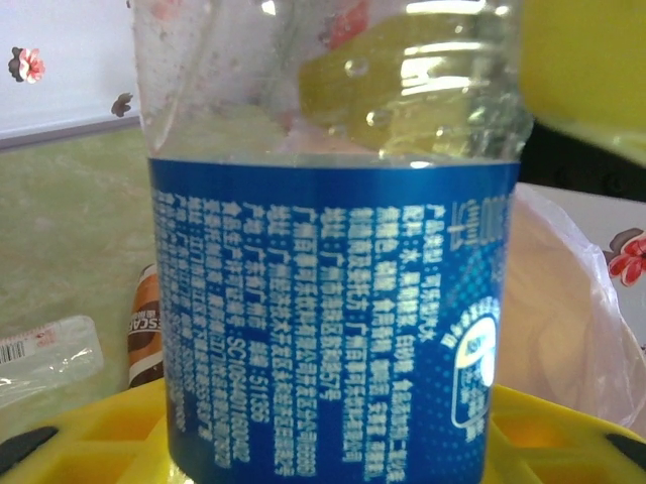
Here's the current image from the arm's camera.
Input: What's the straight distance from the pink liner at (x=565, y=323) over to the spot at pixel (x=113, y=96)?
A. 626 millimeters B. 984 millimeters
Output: A.
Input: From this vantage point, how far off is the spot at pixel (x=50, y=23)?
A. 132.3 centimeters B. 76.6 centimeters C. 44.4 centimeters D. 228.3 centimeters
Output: C.
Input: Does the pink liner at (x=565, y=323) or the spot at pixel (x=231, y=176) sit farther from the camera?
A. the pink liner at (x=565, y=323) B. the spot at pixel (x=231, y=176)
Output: A.
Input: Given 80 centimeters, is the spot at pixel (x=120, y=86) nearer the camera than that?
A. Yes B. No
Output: A.
